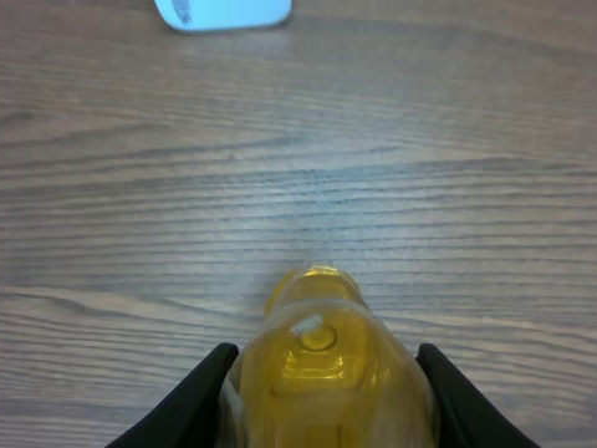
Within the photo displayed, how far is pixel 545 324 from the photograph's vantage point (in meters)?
0.282

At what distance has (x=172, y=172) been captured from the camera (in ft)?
0.943

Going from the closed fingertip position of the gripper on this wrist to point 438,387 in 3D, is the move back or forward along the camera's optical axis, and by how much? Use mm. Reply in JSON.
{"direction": "back", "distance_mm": 23}

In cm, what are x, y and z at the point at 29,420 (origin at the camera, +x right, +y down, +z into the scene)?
(-17.4, 12.7, 27.1)

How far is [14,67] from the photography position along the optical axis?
292 mm

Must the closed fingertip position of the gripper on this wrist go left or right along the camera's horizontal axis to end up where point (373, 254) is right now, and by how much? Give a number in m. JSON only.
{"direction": "right", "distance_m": 0.048}

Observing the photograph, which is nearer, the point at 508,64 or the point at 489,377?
the point at 489,377

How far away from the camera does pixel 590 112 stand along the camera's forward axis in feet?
0.973

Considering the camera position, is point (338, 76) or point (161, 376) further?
point (338, 76)

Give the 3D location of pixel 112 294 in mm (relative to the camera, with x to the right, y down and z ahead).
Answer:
(-125, 47, 279)

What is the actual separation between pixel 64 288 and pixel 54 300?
0.40 inches

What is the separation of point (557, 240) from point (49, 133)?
37.2cm

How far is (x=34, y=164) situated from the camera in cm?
28.6

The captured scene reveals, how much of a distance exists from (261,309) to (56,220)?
151mm

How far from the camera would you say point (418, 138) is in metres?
0.292

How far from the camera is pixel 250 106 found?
11.52 inches

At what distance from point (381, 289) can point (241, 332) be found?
0.331 ft

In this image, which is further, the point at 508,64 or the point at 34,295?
the point at 508,64

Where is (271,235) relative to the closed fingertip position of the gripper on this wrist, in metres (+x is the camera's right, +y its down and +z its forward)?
(-0.024, -0.026, 0.190)

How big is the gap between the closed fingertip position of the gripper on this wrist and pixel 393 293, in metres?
0.198

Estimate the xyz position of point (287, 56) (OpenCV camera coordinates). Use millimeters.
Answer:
(-7, -122, 296)

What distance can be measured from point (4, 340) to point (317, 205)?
225 millimetres

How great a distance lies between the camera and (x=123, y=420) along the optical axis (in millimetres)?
272

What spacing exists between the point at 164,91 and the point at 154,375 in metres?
0.196

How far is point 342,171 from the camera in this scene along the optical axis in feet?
0.950
